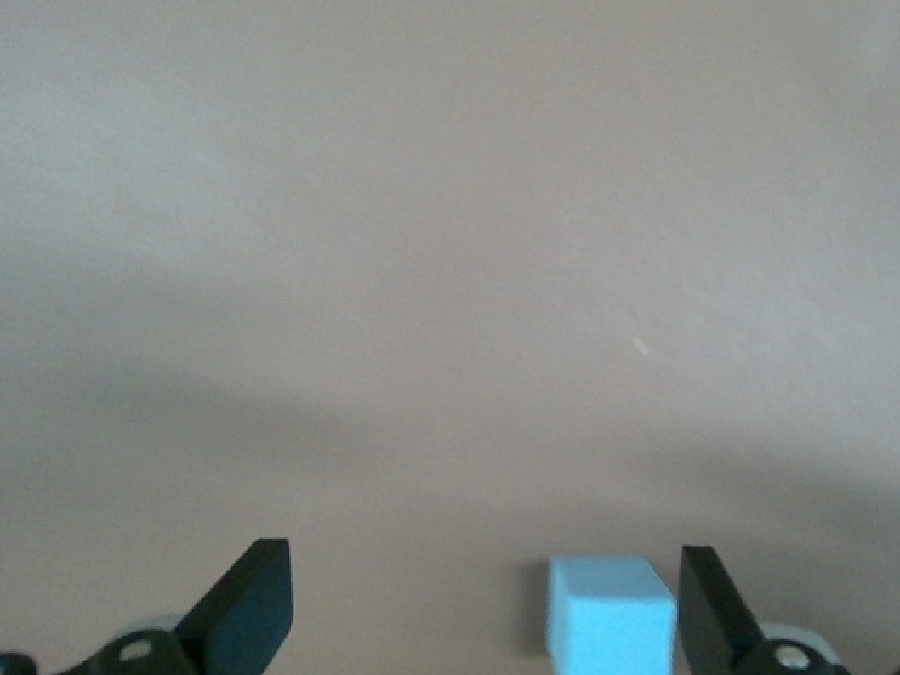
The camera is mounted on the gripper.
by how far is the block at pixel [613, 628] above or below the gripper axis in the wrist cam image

In the wrist camera image, the vertical offset of the block at pixel [613, 628] from the gripper's pointing line is 4.3 inches down.

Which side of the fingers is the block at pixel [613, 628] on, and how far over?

Seen from the wrist camera, the block at pixel [613, 628] is offset from the fingertips by 2.2 inches to the right.

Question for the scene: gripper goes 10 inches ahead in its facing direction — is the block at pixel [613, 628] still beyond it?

No

